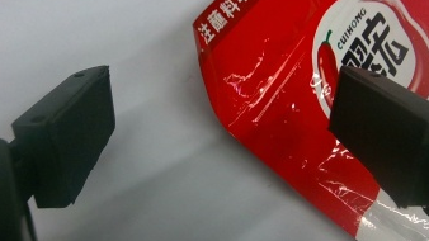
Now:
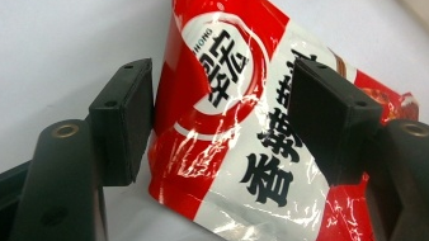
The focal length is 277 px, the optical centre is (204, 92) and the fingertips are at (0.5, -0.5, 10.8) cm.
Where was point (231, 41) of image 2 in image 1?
[386, 26]
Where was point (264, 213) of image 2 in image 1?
out of view
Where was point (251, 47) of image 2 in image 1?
[412, 36]
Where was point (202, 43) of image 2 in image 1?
[355, 25]
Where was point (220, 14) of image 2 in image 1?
out of view
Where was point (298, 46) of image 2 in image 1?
out of view
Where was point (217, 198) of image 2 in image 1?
[385, 215]
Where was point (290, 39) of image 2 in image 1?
out of view
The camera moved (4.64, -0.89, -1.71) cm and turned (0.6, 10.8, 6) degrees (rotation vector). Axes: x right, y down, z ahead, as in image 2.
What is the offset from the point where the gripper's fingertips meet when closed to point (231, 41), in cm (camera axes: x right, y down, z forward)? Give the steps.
Same point in image 1: (386, 26)
Lens distortion: small
Without the rotation = (386, 26) rotated by (-0.6, -10.8, -6) degrees = (312, 21)
Shift in x = 312 - 231 = 81 px
Pixels from centre = 312 - 204 = 108 px
Depth = (focal length · move right - pixels from centre · move ahead) / shift = (277 · 4.64 - 108 · (-1.71)) / 81 = (1285.28 - (-184.68)) / 81 = 1469.96 / 81 = 18.1 cm
Right of the camera = (x - centre x) · depth / focal length = (231 - 204) · 18.1 / 277 = 1.8 cm
Down from the camera = (y - centre y) · depth / focal length = (41 - 92) · 18.1 / 277 = -3.3 cm
From the fingertips = (right, down, depth) - fingertips = (1.8, -3.3, 18.1) - (0.5, -0.5, 10.8) = (1.3, -2.8, 7.3) cm
Is that point where the fingertips would close? no
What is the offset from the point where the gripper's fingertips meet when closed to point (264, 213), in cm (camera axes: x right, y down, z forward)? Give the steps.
Same point in image 1: out of view, so can't triangulate
Estimated depth ≈ 13.6 cm
Right of the camera = (x - centre x) · depth / focal length = (264 - 204) · 13.6 / 277 = 2.9 cm
Down from the camera = (y - centre y) · depth / focal length = (213 - 92) · 13.6 / 277 = 5.9 cm
From the fingertips = (right, down, depth) - fingertips = (2.9, 5.9, 13.6) - (0.5, -0.5, 10.8) = (2.4, 6.4, 2.8) cm
Is that point where the fingertips would close? no
